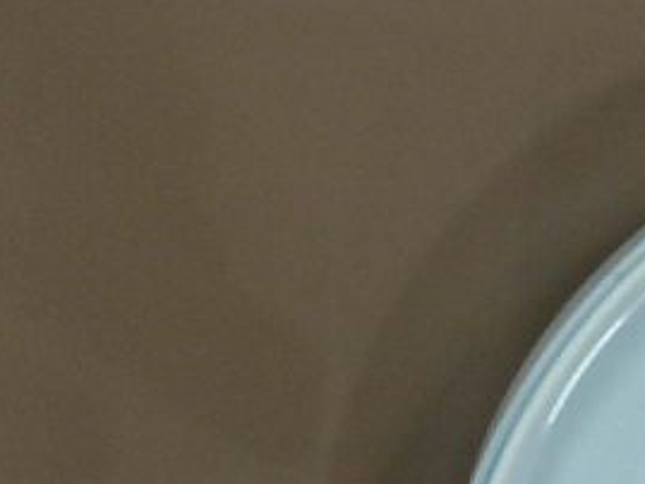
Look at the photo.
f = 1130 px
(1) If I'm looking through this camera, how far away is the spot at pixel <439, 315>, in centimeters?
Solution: 19.6 cm
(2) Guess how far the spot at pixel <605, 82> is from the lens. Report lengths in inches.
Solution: 7.5 in
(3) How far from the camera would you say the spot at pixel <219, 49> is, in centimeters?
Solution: 17.9 cm
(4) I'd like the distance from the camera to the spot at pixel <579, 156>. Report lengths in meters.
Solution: 0.193 m
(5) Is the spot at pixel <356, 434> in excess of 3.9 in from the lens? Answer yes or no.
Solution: yes
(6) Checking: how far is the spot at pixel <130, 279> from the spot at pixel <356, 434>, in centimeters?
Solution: 4.8 cm
